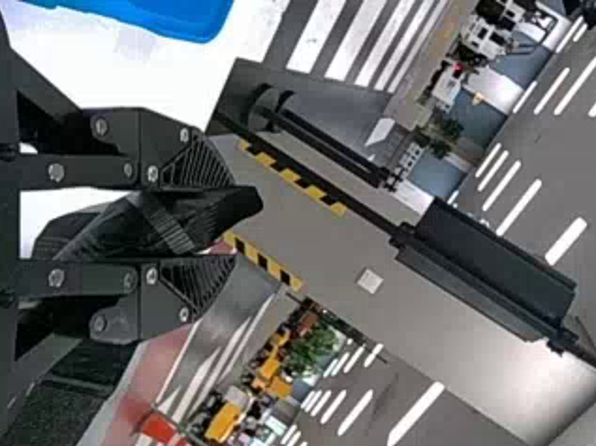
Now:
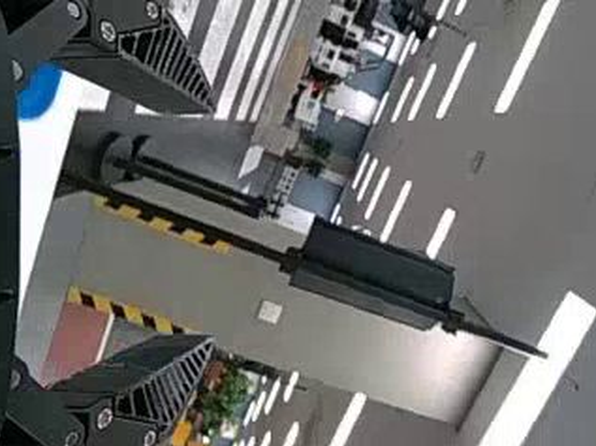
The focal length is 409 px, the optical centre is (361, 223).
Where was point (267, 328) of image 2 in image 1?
[365, 296]
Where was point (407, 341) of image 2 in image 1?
[503, 346]
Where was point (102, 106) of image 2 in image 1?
[259, 57]
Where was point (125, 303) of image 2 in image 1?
[246, 241]
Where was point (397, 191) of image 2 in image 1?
[524, 188]
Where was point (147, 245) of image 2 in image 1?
[275, 193]
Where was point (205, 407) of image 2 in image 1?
[294, 350]
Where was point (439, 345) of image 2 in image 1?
[537, 359]
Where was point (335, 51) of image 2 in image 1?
[488, 31]
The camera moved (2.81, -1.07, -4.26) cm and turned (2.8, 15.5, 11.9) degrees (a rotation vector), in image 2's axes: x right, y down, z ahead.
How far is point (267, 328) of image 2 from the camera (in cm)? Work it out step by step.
Match in image 1: (365, 296)
Lens distortion: small
Corrected for the turn = (365, 296) rotated by (-2.8, -15.5, -11.9) degrees = (270, 329)
Shift in x = 270 - 267 = 3 px, too small to triangulate
Depth by eye ≈ 249.8 cm
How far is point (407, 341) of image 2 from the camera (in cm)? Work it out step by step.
Match in image 1: (503, 346)
Lens distortion: small
Corrected for the turn = (503, 346) rotated by (-2.8, -15.5, -11.9) degrees = (412, 340)
Shift in x = 412 - 407 = 5 px, too small to triangulate
Depth by eye ≈ 260.5 cm
